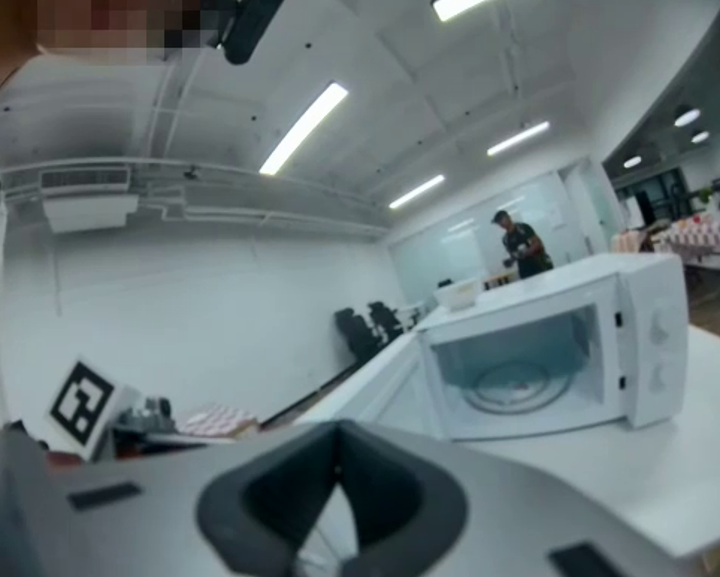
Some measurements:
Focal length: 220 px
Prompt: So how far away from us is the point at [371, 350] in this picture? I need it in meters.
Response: 3.057 m.

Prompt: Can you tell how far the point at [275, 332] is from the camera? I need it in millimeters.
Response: 3100 mm.

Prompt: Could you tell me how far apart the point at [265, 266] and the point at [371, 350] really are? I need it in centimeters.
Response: 207.6 cm.

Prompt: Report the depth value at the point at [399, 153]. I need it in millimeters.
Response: 4429 mm.

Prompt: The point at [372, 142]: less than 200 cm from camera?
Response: No.

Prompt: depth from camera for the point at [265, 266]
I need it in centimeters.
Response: 335.5 cm.

